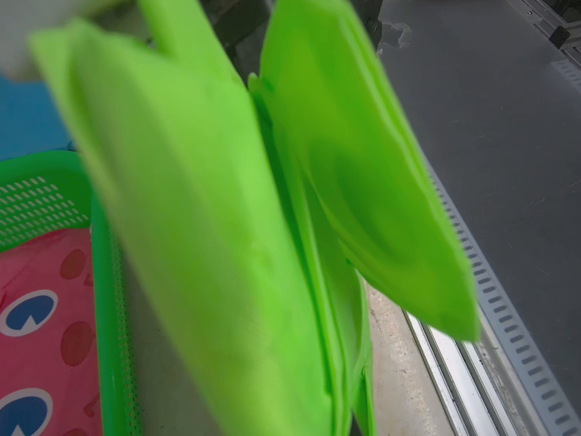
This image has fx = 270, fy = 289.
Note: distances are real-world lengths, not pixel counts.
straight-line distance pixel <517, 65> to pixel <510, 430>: 551 millimeters
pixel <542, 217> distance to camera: 345 millimeters
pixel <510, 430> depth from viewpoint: 245 millimeters
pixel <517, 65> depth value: 481 millimeters
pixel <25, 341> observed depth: 273 millimeters
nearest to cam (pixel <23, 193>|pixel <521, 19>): Pixel <23, 193>
